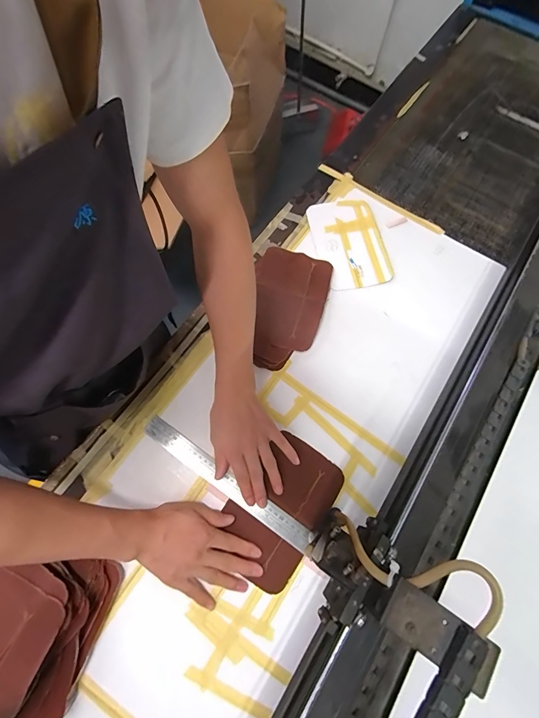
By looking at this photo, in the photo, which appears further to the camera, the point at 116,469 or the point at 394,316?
the point at 394,316

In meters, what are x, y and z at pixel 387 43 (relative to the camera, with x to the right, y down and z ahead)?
(0.482, -1.290, 1.407)

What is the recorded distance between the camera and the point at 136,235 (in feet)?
0.958

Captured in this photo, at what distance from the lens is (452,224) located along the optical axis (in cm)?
67.6

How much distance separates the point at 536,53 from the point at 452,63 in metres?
0.193

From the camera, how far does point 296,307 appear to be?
599mm

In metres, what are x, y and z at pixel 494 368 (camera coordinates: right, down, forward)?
(0.277, 0.011, 0.425)

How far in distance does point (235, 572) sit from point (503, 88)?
1104mm

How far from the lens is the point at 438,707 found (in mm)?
257

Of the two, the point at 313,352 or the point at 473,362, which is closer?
the point at 473,362

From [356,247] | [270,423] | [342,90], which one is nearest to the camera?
[270,423]

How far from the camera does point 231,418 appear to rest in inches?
19.34

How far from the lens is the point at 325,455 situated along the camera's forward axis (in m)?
0.534

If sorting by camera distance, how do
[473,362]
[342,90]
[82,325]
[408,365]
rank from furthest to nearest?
[342,90] > [408,365] > [473,362] > [82,325]

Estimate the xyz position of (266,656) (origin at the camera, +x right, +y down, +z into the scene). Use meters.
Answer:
(-0.004, 0.384, 0.445)

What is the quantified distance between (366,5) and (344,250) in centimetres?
140.8

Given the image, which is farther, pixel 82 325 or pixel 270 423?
pixel 270 423

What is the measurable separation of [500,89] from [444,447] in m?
0.865

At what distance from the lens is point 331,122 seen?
1.644m

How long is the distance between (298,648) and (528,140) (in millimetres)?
1046

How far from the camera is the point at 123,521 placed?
0.409m

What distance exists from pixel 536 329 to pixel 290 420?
37.1 centimetres

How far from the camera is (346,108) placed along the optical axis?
5.163 ft
